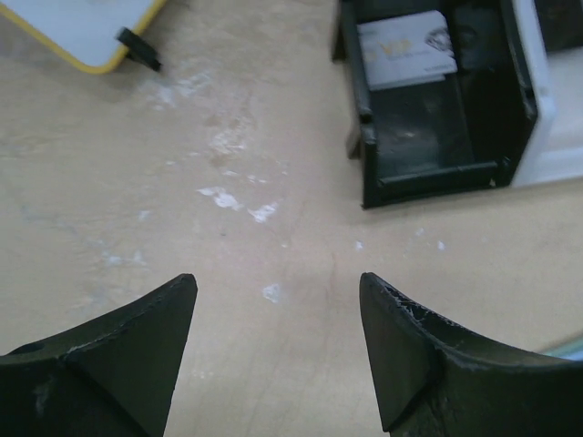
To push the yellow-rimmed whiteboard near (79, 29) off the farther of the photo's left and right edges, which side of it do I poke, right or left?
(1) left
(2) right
1
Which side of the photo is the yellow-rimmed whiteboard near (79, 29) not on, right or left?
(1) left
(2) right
2
